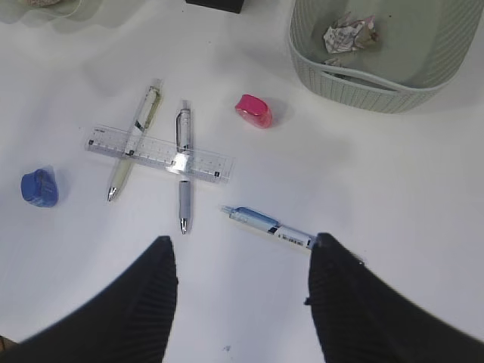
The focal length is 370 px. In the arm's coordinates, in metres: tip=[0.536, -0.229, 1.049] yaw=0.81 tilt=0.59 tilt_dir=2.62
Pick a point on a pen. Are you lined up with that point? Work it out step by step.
Pen: pixel (274, 229)
Going straight down, the gripper lands at: (275, 229)
Gap right in the image ≈ -0.001 m
Gap up in the image ≈ 0.000 m
Image right, in the arm's axes = (cos(yaw), sin(yaw)) = (cos(0.81), sin(0.81)) = (0.689, 0.724)
Image up, in the arm's axes = (-sin(yaw), cos(yaw)) = (-0.724, 0.689)
Move = gap right * image right + gap up * image up = -0.001 * (0.689, 0.724) + 0.000 * (-0.724, 0.689) = (-0.001, -0.001) m
Target = tip + move = (0.536, -0.229) + (-0.001, -0.001) = (0.535, -0.230) m
Length of the move = sqrt((-0.001)^2 + (-0.001)^2) = 0.001 m
Lined up (within 0.02 m)? 0.001 < 0.02, so yes
